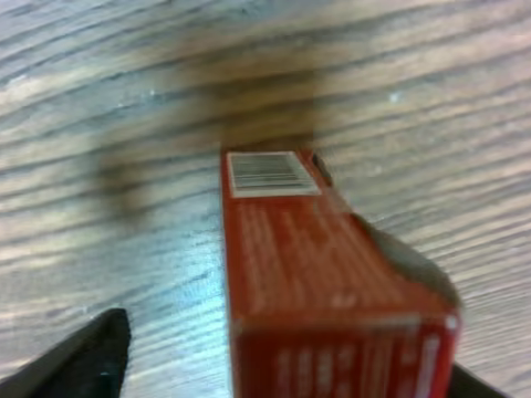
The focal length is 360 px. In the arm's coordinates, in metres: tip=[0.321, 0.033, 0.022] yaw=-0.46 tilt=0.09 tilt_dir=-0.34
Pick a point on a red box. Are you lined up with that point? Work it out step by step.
Red box: at (344, 325)
Where the gripper would land: (231, 263)
Gap right in the picture ~ 0.010 m
Gap up in the picture ~ 0.038 m, after correcting for the viewing angle (in raw pixels, the point is below the landing spot)
Picture right, in the arm's axes = (cos(yaw), sin(yaw)) = (cos(-0.46), sin(-0.46)) = (0.896, -0.444)
Picture up, in the arm's axes = (-sin(yaw), cos(yaw)) = (0.444, 0.896)
Move = gap right * picture right + gap up * picture up = 0.010 * (0.896, -0.444) + 0.038 * (0.444, 0.896) = (0.026, 0.030) m
New position = tip + move = (0.321, 0.033) + (0.026, 0.030) = (0.347, 0.063) m
Length of the move = sqrt(0.026**2 + 0.030**2) = 0.040 m
Lined up (within 0.02 m)? 0.040 >= 0.02, so no
